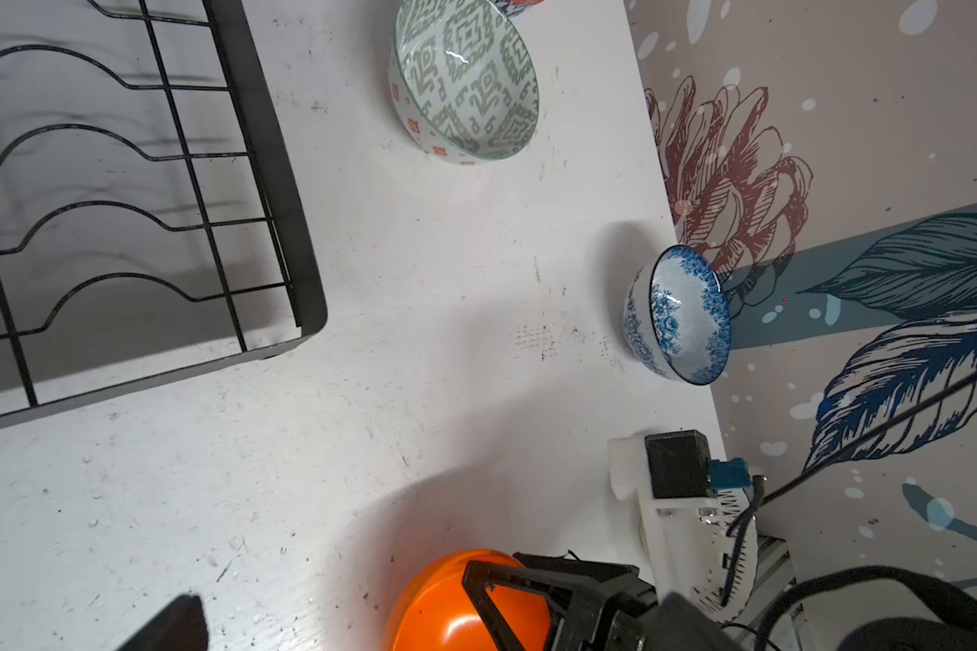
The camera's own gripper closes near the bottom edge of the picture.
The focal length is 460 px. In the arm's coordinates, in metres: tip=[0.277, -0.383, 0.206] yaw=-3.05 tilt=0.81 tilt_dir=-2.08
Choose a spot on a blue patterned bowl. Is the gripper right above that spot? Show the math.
Blue patterned bowl: at (679, 342)
Where the gripper would land: (246, 507)
Gap right in the image ≈ 0.388 m
Gap up in the image ≈ 0.120 m
Image right, in the arm's axes = (cos(yaw), sin(yaw)) = (cos(-3.05), sin(-3.05)) = (-0.996, -0.091)
Image up, in the arm's axes = (-sin(yaw), cos(yaw)) = (0.091, -0.996)
Move = gap right × image right + gap up × image up = 0.388 × (-0.996, -0.091) + 0.120 × (0.091, -0.996) = (-0.376, -0.155) m
Target = tip + move = (0.277, -0.383) + (-0.376, -0.155) = (-0.099, -0.538) m
Length of the move = √((-0.376)² + (-0.155)²) = 0.407 m
Lined up (within 0.02 m)? 0.407 ≥ 0.02, so no
